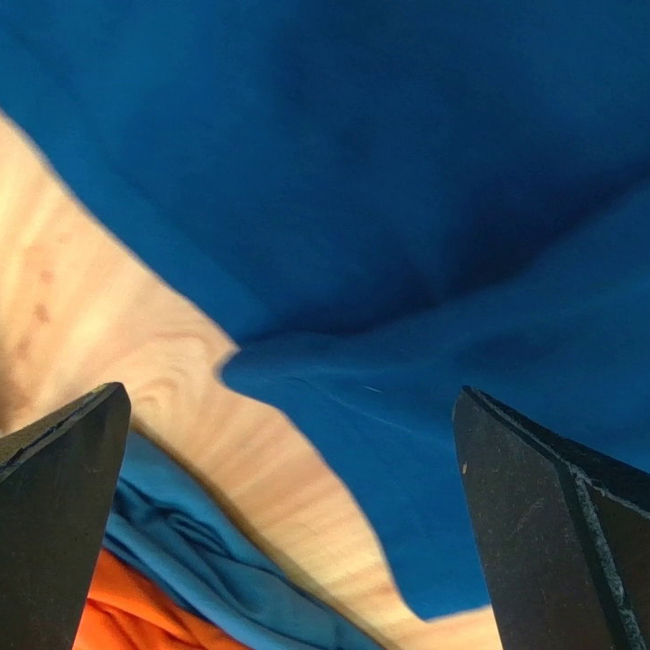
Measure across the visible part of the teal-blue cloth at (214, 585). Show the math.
True size ~ 3.7 cm
Edges: (191, 612), (252, 544)
Size in the image = sqrt((252 - 191)**2 + (612 - 544)**2) = 91 px
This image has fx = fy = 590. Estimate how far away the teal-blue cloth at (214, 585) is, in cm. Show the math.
Distance from the camera = focal length * true size / size in the image = 590 * 3.7 / 91 = 24.0 cm
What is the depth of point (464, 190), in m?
0.155
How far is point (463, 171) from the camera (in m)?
0.153
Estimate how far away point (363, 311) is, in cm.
18.7
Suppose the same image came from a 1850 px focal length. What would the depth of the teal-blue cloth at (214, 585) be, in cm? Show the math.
Distance from the camera = focal length * true size / size in the image = 1850 * 3.7 / 91 = 75.2 cm
